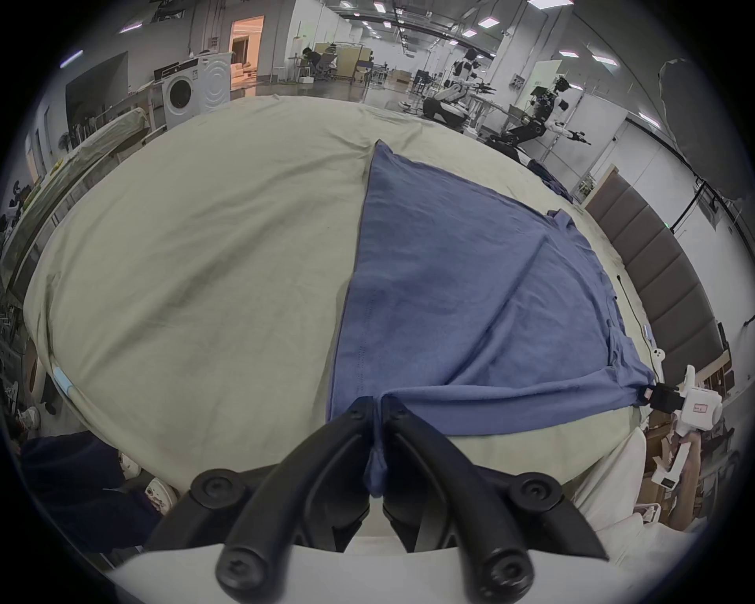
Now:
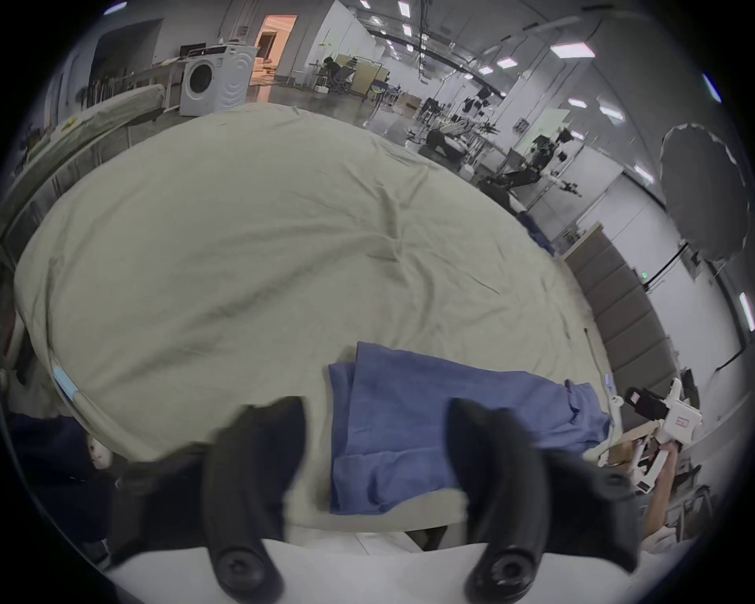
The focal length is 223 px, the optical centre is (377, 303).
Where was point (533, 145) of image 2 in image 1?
[532, 98]
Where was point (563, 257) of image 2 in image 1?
[583, 205]
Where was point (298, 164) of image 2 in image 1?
[277, 138]
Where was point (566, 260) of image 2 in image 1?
[587, 208]
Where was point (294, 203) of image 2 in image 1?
[270, 169]
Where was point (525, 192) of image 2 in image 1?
[534, 147]
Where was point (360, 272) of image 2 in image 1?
[343, 218]
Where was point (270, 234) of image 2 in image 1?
[244, 199]
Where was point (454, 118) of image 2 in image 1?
[447, 84]
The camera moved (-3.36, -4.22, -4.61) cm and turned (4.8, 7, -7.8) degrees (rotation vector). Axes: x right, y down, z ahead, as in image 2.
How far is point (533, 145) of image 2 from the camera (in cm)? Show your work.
Match in image 1: (532, 98)
Lens distortion: too large to triangulate
Estimated depth ≈ 183.1 cm
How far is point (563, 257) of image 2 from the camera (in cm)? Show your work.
Match in image 1: (583, 205)
Lens distortion: too large to triangulate
Estimated depth ≈ 113.8 cm
